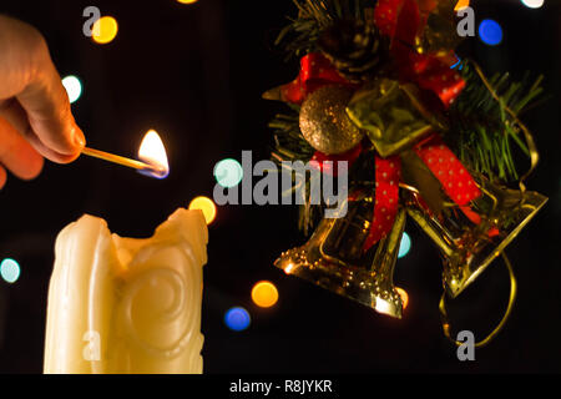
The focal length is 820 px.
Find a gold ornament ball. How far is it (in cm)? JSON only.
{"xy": [329, 120], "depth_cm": 35.0}
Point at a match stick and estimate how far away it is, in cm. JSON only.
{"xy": [125, 161], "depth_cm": 35.9}
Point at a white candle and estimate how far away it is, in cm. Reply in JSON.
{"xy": [127, 298], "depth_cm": 31.7}
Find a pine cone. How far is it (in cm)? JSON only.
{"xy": [354, 48], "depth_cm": 33.6}
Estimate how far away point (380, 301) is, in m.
0.369
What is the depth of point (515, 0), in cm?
48.5
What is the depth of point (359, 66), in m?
0.341
